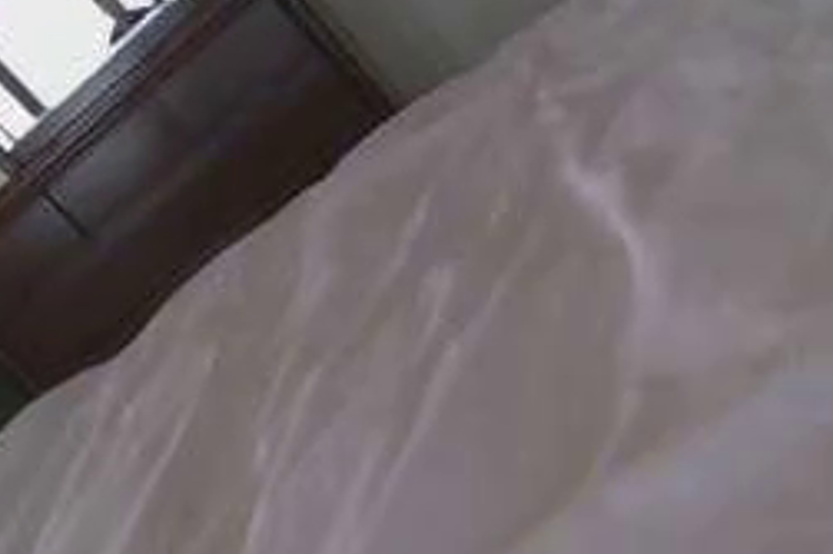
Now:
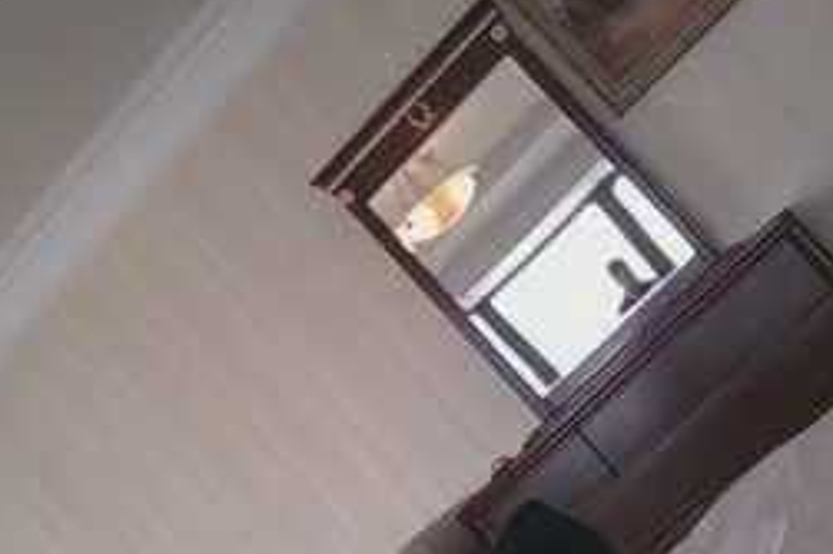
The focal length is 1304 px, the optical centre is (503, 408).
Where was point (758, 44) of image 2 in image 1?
out of view
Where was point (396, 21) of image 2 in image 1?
out of view
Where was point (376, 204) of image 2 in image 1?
out of view
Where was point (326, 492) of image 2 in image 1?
out of view
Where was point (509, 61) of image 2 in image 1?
out of view
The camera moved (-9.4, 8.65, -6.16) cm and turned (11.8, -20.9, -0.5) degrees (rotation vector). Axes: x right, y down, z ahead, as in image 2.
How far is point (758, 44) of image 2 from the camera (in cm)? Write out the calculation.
In image 1: out of view, so can't triangulate
Estimated depth ≈ 342.0 cm
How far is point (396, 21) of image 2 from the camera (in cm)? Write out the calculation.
In image 1: out of view, so can't triangulate
Estimated depth ≈ 362.8 cm
